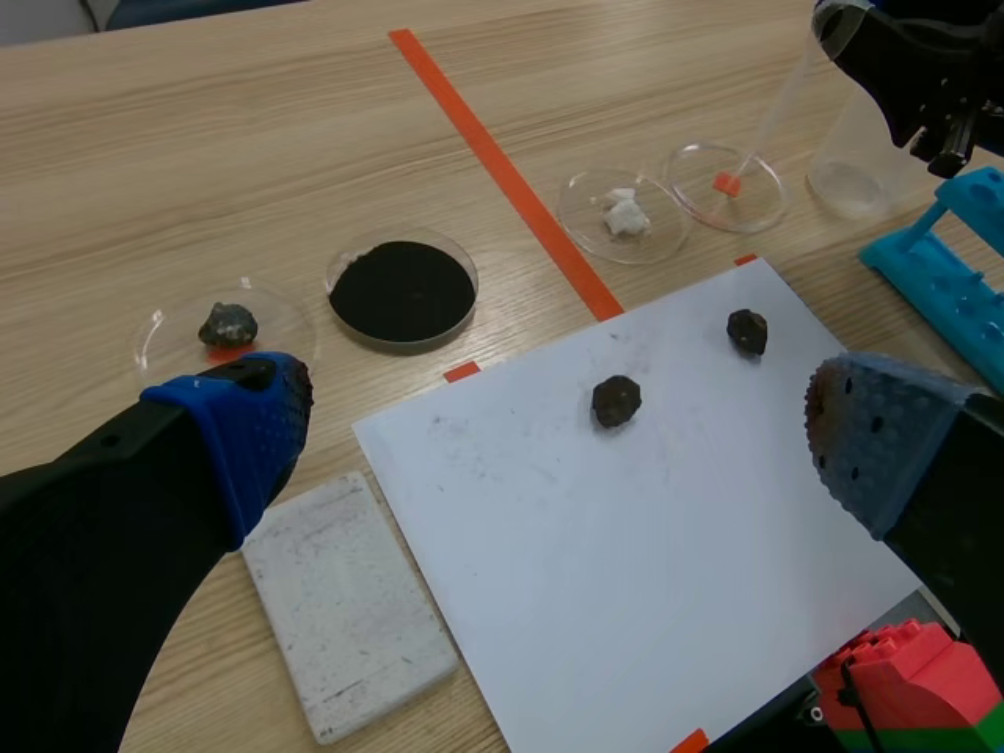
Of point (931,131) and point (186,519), point (186,519) is higher.
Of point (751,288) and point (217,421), point (751,288) is lower.
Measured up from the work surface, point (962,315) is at 17 millimeters.
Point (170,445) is 216 millimeters above the work surface.
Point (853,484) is 209 millimeters above the work surface.
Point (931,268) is 19 millimeters above the work surface.
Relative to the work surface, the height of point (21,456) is 0 millimeters.
